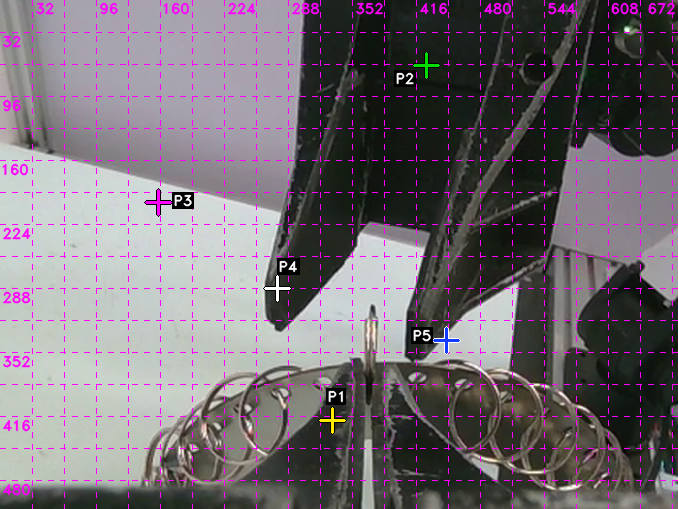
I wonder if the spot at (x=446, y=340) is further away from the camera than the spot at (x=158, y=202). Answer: no
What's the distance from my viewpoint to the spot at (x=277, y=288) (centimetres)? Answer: approximately 16.4 cm
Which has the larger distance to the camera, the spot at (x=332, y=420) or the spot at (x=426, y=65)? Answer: the spot at (x=426, y=65)
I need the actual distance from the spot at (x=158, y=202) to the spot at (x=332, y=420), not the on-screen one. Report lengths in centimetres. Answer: approximately 71.2 cm
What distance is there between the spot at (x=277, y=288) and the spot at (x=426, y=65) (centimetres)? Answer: approximately 8.8 cm
